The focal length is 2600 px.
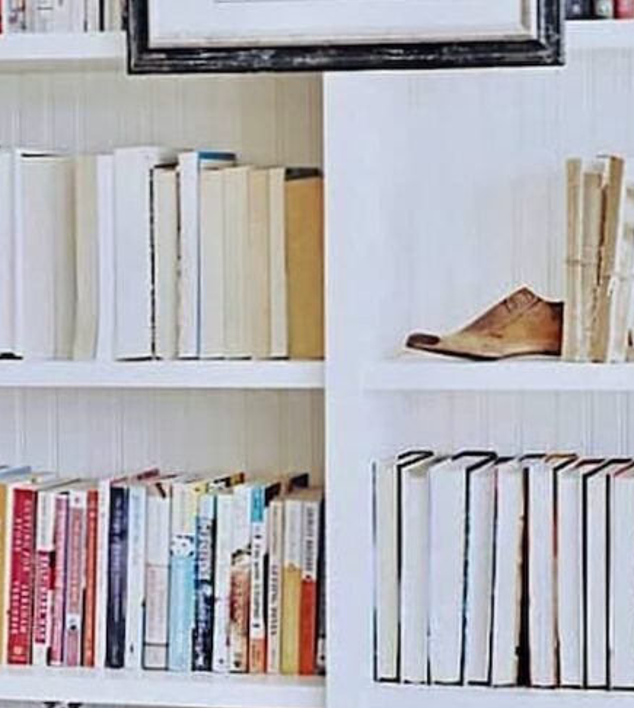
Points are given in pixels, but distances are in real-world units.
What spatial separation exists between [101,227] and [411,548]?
492 millimetres

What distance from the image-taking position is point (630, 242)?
274 cm

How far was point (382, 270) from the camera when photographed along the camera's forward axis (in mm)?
2841

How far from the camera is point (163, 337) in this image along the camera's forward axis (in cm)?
288

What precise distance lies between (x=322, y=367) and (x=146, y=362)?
209 mm

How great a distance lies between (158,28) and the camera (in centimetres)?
282

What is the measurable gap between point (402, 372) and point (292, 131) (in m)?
0.37

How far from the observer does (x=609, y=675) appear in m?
2.76

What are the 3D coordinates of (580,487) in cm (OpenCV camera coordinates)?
(28, 14, 276)

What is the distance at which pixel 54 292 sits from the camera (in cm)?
292

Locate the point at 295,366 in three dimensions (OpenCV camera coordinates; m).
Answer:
(-0.02, 0.01, 2.80)

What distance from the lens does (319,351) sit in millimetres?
2834

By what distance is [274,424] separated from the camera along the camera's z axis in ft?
9.93

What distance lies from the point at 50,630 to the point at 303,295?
1.59 ft

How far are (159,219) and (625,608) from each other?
2.17 feet

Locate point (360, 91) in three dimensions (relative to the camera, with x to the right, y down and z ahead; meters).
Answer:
(0.05, -0.28, 2.77)

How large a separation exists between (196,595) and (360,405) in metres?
0.30

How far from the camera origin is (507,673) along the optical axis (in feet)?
9.14
